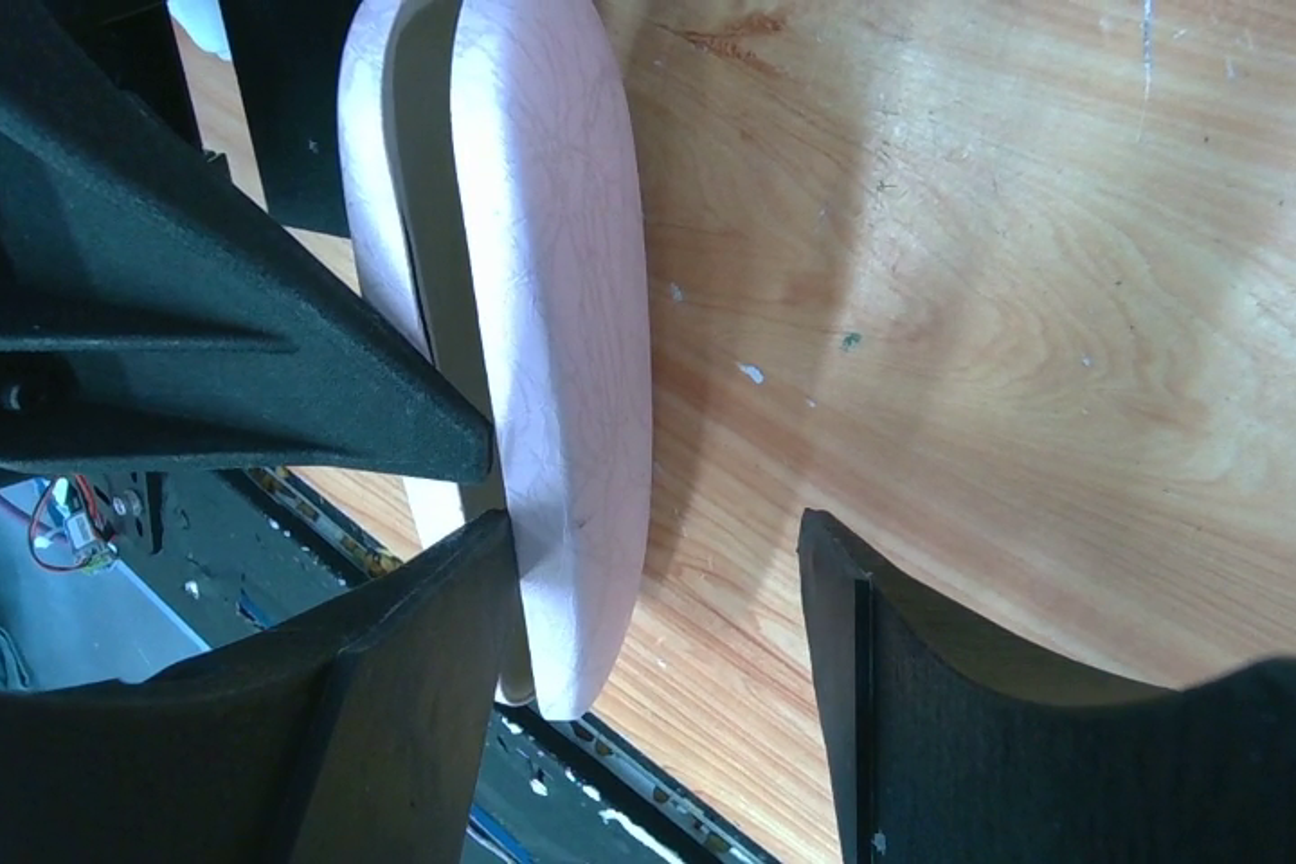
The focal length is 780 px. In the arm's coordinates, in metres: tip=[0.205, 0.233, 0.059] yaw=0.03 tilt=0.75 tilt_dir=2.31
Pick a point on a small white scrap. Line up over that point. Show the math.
Small white scrap: at (639, 832)
Spot straight below the gripper: (762, 457)
Gap right in the image ≈ -0.046 m
Gap up in the image ≈ -0.149 m
Image right, in the arm's axes = (cos(yaw), sin(yaw)) = (cos(0.03), sin(0.03)) = (1.000, 0.030)
Image up, in the arm's axes = (-sin(yaw), cos(yaw)) = (-0.030, 1.000)
Move = gap right × image right + gap up × image up = -0.046 × (1.000, 0.030) + (-0.149) × (-0.030, 1.000) = (-0.042, -0.150) m
Target = tip + move = (0.205, 0.233) + (-0.042, -0.150) = (0.163, 0.083) m
Distance to move = √((-0.042)² + (-0.150)²) = 0.156 m
Already lined up (within 0.02 m)? 0.156 ≥ 0.02, so no
